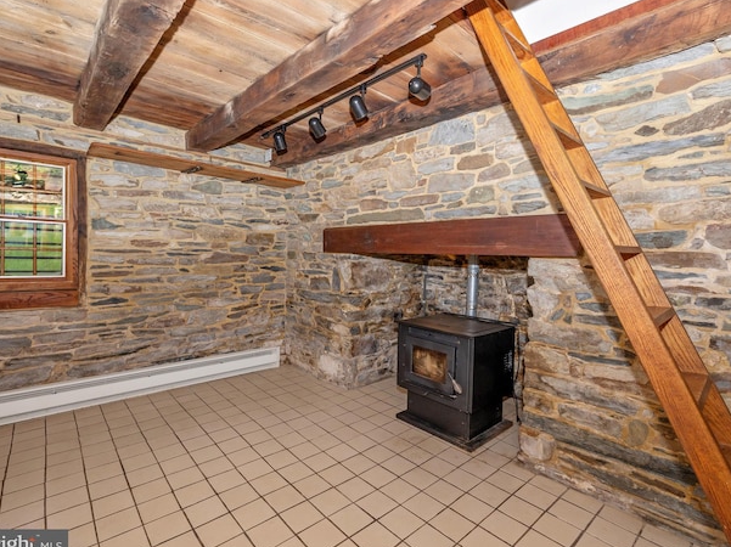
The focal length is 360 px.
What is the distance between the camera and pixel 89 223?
323 cm

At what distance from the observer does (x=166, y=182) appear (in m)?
3.62

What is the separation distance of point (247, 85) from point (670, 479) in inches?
141

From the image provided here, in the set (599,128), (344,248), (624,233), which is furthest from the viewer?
(344,248)

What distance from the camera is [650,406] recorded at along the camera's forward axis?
2016 millimetres

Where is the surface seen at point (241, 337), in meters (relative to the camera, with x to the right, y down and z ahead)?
(-1.49, 0.76, 4.28)

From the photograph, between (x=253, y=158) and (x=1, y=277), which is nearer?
(x=1, y=277)

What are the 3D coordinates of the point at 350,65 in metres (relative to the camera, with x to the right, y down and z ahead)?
(-0.08, -1.12, 1.91)

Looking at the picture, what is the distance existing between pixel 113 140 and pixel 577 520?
14.9ft

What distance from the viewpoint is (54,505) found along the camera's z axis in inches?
80.8

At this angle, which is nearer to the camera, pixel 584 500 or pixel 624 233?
pixel 624 233

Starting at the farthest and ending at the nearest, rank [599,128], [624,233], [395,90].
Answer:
[395,90] > [599,128] > [624,233]

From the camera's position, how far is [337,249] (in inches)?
152

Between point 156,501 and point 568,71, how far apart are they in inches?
136

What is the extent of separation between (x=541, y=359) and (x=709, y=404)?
2.81 feet

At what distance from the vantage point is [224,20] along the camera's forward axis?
183 centimetres

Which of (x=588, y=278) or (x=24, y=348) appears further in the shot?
(x=24, y=348)

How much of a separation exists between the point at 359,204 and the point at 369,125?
2.65ft

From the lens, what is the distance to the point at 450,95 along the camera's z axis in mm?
2445

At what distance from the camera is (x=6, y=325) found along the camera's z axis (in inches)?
115

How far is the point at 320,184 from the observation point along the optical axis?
4.04m

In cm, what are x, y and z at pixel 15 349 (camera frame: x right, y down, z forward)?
(-293, 63, 297)

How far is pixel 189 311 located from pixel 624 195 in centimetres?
393
